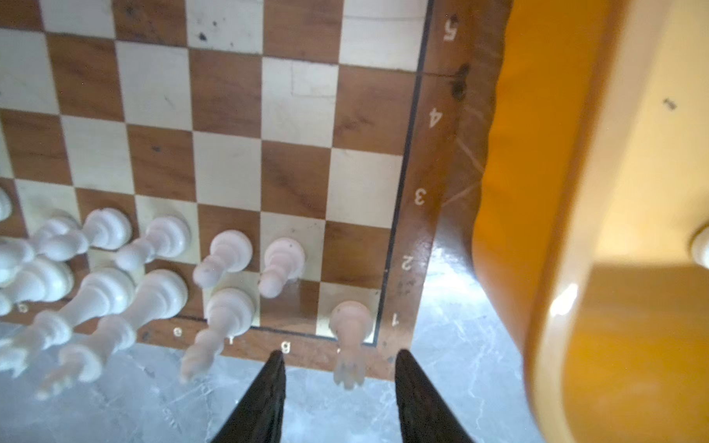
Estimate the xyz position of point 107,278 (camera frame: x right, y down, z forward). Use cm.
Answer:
(-10.3, 2.2, 10.4)

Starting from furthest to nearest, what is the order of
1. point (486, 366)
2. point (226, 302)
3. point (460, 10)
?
point (486, 366)
point (226, 302)
point (460, 10)

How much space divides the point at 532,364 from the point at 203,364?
9.2cm

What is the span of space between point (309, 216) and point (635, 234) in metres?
0.132

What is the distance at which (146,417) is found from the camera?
0.518 feet

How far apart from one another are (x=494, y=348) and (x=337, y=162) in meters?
0.116

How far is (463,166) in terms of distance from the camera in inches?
4.29

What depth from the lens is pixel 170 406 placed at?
0.154 metres

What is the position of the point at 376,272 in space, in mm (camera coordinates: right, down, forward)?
(9, 19, 107)

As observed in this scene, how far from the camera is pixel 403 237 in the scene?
0.335 ft

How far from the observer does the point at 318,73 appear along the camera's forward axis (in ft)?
0.282

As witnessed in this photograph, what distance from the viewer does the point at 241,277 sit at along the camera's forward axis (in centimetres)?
11.0

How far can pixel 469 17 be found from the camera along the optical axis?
0.081 meters

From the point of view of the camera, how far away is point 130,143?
0.094 meters

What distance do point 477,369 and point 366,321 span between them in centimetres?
7.3

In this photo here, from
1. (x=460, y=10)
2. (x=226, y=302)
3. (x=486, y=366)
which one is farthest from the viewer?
(x=486, y=366)

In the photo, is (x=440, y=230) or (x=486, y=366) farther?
(x=486, y=366)

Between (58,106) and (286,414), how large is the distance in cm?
17.2

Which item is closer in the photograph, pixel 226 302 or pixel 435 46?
pixel 435 46

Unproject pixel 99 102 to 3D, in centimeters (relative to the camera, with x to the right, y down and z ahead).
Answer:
(-9.3, -4.0, 9.0)

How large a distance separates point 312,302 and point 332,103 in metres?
0.075

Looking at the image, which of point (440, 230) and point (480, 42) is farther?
point (440, 230)

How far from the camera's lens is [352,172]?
9.5 centimetres
